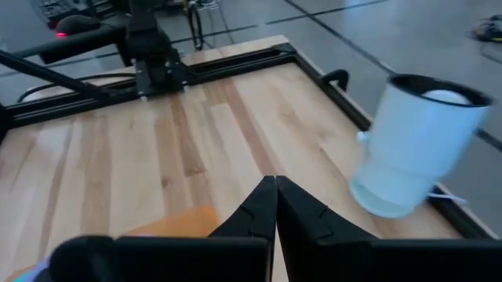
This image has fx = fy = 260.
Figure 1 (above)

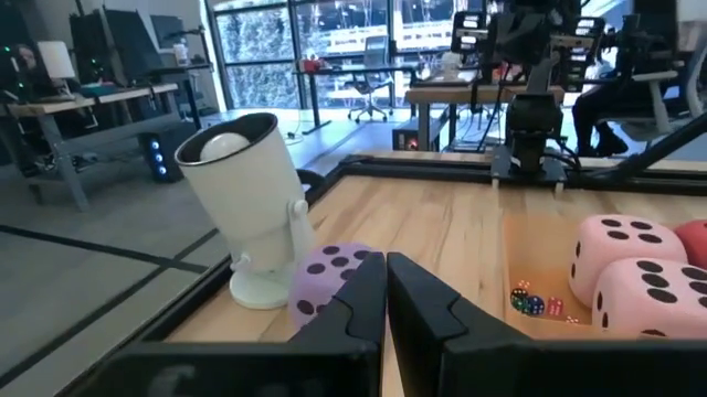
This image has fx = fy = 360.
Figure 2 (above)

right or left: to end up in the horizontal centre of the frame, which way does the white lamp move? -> right
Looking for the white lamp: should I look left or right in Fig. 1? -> right
